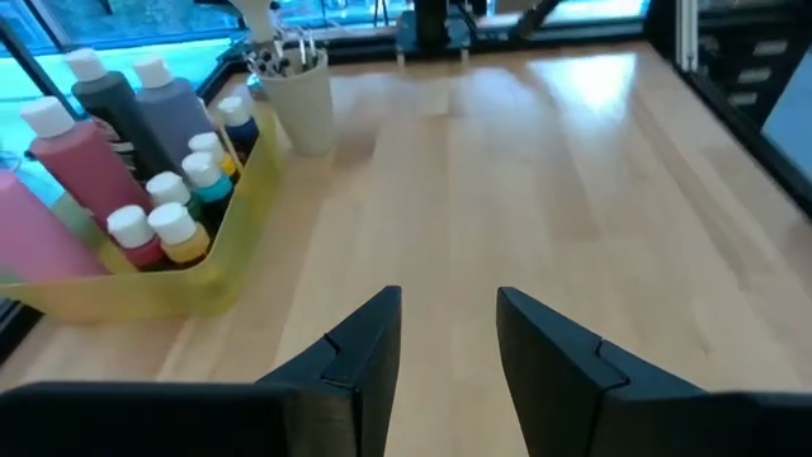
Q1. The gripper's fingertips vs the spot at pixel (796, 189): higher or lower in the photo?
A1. Lower

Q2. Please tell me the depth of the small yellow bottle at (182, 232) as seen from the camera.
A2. About 311mm

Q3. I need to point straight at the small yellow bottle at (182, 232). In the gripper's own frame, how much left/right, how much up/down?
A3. Left: 185mm and down: 51mm

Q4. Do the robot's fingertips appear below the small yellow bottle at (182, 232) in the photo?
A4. Yes

